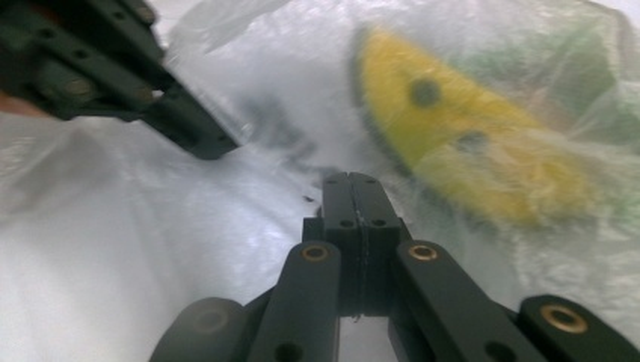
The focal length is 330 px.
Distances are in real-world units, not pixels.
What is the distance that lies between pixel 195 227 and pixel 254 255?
3.7 cm

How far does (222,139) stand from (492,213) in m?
0.117

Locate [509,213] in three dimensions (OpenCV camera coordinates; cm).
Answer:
(7.0, 1.2, 12.0)

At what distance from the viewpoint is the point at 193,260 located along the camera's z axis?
5.07 inches

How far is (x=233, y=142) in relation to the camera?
15.5 centimetres

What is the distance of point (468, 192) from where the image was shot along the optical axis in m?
0.127

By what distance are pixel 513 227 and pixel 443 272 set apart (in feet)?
0.238

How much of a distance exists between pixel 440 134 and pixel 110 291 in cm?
16.2

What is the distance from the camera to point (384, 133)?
0.160 meters

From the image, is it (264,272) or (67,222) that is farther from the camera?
(67,222)

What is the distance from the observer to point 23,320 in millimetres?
138

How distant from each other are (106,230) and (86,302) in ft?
0.110

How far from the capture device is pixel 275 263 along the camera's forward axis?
0.394 ft

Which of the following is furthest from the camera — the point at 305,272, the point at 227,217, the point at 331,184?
the point at 227,217

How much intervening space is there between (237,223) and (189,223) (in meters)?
0.027

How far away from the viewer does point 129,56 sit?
0.477 feet

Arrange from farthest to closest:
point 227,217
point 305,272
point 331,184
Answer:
1. point 227,217
2. point 331,184
3. point 305,272

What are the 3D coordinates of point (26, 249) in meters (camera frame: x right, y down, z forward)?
(-0.138, 0.033, 0.153)

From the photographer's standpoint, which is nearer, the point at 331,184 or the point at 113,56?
the point at 331,184

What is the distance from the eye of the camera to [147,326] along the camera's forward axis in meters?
0.136

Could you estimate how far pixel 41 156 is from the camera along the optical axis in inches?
7.17

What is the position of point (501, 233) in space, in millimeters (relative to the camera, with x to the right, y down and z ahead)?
(66, 19, 117)
